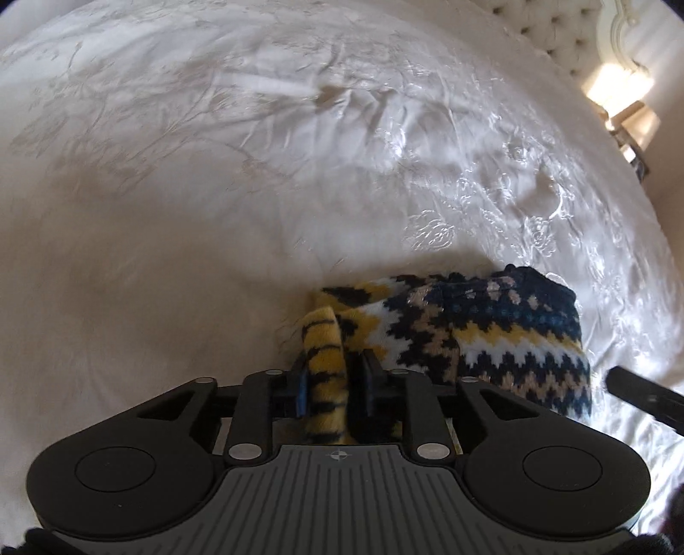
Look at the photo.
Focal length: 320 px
From where the picture was taken, the knit garment @ 492,337 is about 16.8 centimetres away.
Between the surface at 276,66 and the surface at 453,22, the nearer to the camera turns out to be the surface at 276,66.
Ranking the surface at 375,372 and the surface at 364,126 by depth, the farther comes out as the surface at 364,126.
